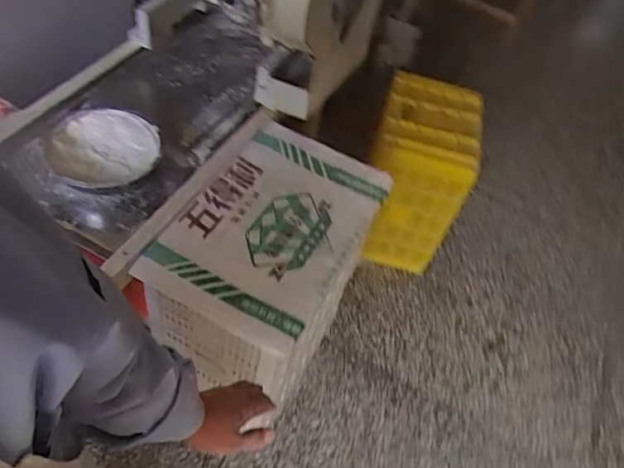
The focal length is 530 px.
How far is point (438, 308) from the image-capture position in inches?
70.85

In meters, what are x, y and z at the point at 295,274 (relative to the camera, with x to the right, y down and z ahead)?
(-0.032, 0.080, 1.043)

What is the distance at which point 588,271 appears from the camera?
79.17 inches

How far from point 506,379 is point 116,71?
142.4 cm

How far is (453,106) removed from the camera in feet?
5.218

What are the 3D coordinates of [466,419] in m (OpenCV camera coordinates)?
(0.455, 0.547, 1.568)

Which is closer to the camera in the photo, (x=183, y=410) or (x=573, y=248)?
(x=183, y=410)

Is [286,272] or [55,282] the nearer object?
[55,282]

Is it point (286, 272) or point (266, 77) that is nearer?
point (286, 272)

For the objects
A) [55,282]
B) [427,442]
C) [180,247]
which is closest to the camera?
[55,282]

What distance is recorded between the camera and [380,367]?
1614 millimetres

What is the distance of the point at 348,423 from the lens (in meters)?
1.497

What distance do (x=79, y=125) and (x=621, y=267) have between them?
6.365 ft

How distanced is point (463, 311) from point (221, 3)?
1272 millimetres

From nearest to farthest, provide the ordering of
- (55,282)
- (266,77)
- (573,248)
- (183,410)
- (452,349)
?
(55,282) < (183,410) < (266,77) < (452,349) < (573,248)

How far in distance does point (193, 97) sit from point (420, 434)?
1.103 m

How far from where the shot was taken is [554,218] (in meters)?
2.081

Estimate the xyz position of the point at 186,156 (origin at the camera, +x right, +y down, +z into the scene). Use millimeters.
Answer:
(-284, -175, 1206)

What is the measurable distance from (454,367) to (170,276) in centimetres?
103.8

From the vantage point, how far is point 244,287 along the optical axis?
1.047 meters

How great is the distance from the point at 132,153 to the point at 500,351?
1.307m

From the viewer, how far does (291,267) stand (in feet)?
3.433

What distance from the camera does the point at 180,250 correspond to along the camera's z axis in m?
1.021
